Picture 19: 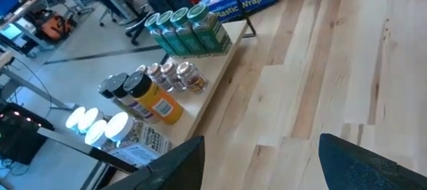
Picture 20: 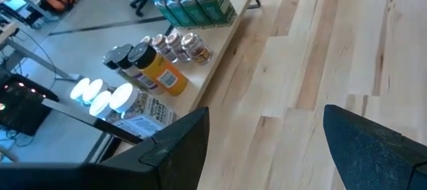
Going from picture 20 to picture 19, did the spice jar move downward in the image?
yes

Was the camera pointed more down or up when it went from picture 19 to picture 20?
down

